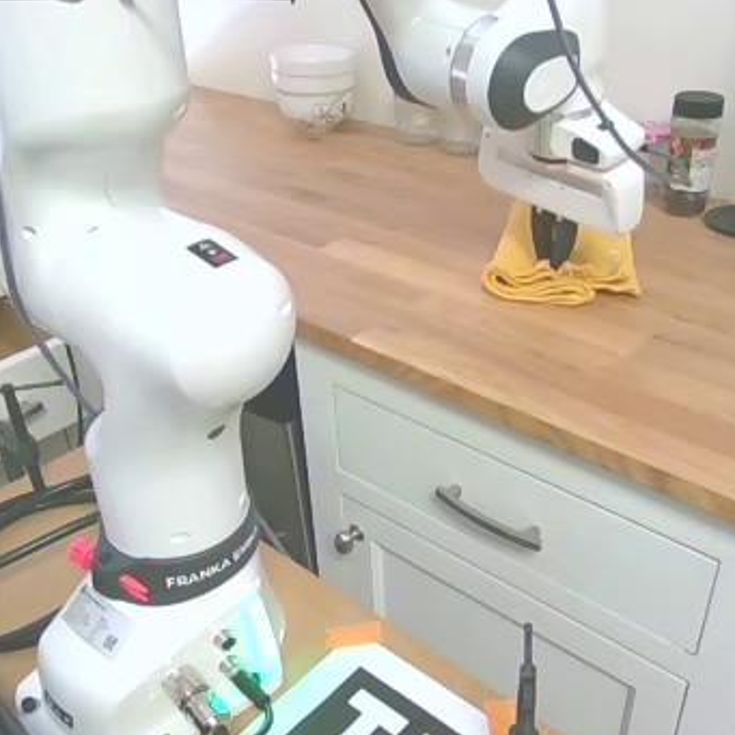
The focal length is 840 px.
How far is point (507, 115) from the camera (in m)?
0.737
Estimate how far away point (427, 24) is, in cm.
76.4
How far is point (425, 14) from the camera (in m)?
0.768
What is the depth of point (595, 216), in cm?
86.4
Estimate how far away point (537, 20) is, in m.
0.726
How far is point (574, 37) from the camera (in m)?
0.742
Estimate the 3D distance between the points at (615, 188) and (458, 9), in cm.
22.3
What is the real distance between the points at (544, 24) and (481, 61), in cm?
6.6
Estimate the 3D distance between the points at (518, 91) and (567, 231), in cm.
23.5
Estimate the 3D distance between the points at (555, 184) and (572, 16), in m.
0.181
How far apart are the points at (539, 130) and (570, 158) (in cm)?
4.0
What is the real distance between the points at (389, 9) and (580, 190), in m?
0.262
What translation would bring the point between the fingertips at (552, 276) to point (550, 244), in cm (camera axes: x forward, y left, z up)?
-4.1, 0.9, 3.1
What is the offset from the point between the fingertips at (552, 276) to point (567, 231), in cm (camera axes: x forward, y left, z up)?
-5.9, -0.7, 4.2
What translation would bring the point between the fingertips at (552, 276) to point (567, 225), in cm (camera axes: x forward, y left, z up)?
-7.1, -0.4, 4.7
